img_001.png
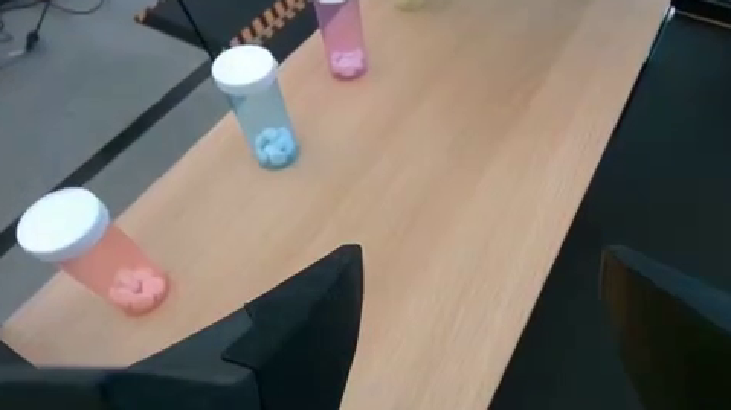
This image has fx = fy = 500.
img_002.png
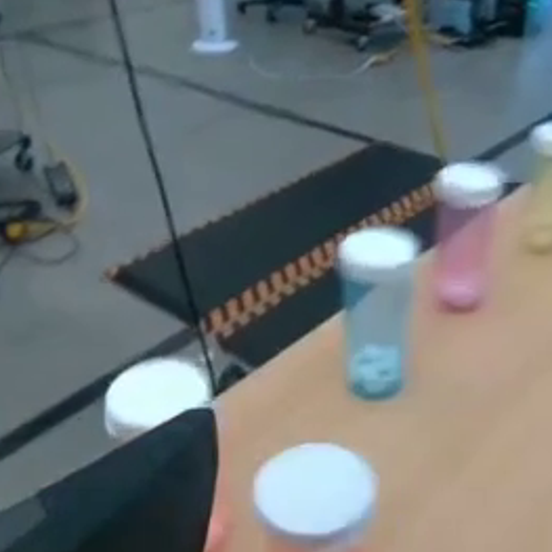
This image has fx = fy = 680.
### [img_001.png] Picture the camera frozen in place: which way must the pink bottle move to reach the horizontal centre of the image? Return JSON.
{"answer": "right"}

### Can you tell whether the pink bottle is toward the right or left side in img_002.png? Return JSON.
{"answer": "right"}

